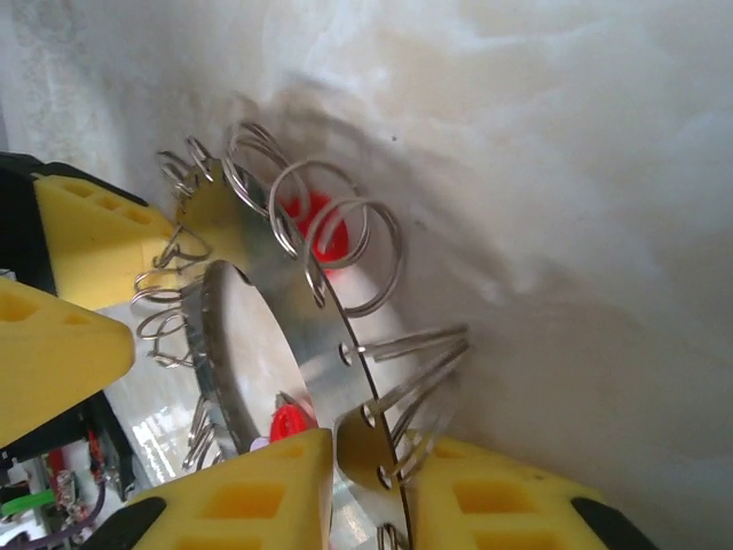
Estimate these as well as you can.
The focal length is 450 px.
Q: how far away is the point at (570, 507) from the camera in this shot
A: 6.1 cm from the camera.
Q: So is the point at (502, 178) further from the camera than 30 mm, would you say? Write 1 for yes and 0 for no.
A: 1
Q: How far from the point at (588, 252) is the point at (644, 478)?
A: Looks like 3.6 cm.
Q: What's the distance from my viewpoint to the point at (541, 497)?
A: Around 6.4 cm.
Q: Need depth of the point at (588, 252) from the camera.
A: It's roughly 6.8 cm from the lens.
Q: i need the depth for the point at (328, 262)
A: I'd estimate 11.0 cm.
